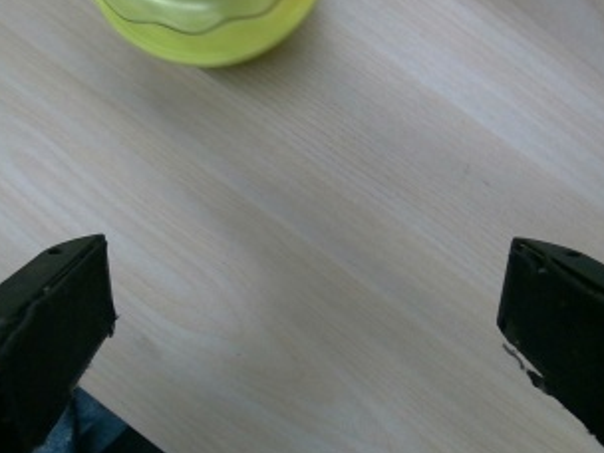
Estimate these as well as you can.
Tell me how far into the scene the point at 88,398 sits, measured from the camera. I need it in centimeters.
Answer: Roughly 22.0 centimeters.
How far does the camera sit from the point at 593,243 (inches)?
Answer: Depth: 7.1 inches.
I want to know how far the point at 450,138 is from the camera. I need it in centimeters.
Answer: That's 18.0 centimeters.
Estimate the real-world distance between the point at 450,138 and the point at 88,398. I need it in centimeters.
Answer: Looks like 21.8 centimeters.
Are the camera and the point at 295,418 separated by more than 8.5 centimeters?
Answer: yes
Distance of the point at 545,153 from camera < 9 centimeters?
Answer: no
